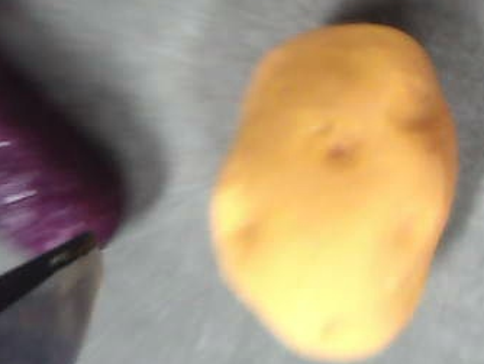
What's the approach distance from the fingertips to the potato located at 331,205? 21 mm
